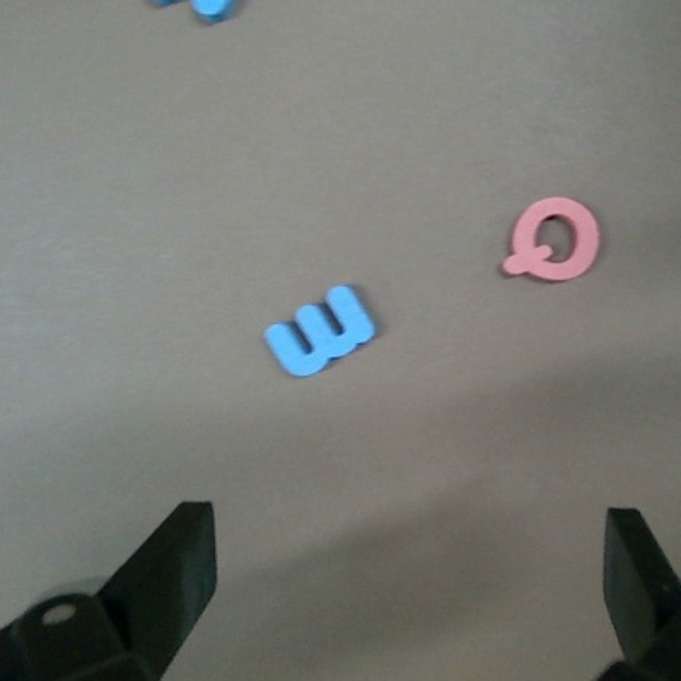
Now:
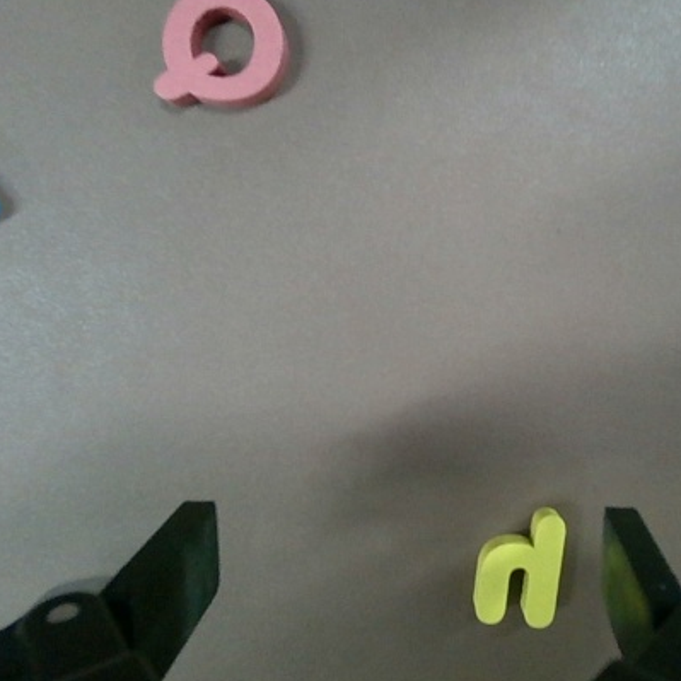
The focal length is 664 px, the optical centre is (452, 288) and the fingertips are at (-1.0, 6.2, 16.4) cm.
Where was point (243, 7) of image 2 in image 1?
[574, 216]
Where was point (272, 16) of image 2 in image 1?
[594, 225]
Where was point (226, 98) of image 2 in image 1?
[553, 277]
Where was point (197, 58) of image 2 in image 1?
[537, 248]
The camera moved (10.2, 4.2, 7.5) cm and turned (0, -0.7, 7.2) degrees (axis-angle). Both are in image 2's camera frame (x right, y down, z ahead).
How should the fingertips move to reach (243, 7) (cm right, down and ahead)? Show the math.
In image 1: (574, 216)
Lens distortion: small
With the camera's turn undone = (574, 216) rotated by (0, 0.7, -7.2) degrees = (572, 201)
Shift in x = 572 − 243 = 329 px
Pixels from centre = 572 − 452 = 120 px
Depth = (focal length × move right − pixels from centre × move ahead) ÷ shift = (664 × 10.2 − 120 × 7.5) ÷ 329 = (6772.8 − 900) ÷ 329 = 5872.8 ÷ 329 = 17.9 cm
Right of the camera = (x − centre x) × depth ÷ focal length = (243 − 452) × 17.9 ÷ 664 = -5.6 cm
Down from the camera = (y − centre y) × depth ÷ focal length = (7 − 288) × 17.9 ÷ 664 = -7.6 cm
From the fingertips = (right, down, depth) − fingertips = (-5.6, -7.6, 17.9) − (-1.0, 6.2, 16.4) = (-4.6, -13.8, 1.5) cm
Between the fingers? no
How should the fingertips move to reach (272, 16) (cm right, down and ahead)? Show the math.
In image 1: (594, 225)
Lens distortion: small
With the camera's turn undone = (594, 225) rotated by (0, 0.7, -7.2) degrees = (593, 207)
Shift in x = 593 − 272 = 321 px
Pixels from centre = 593 − 452 = 141 px
Depth = (focal length × move right − pixels from centre × move ahead) ÷ shift = (664 × 10.2 − 141 × 7.5) ÷ 321 = (6772.8 − 1057.5) ÷ 321 = 5715.3 ÷ 321 = 17.8 cm
Right of the camera = (x − centre x) × depth ÷ focal length = (272 − 452) × 17.8 ÷ 664 = -4.8 cm
Down from the camera = (y − centre y) × depth ÷ focal length = (16 − 288) × 17.8 ÷ 664 = -7.3 cm
From the fingertips = (right, down, depth) − fingertips = (-4.8, -7.3, 17.8) − (-1.0, 6.2, 16.4) = (-3.8, -13.5, 1.4) cm
Between the fingers? no
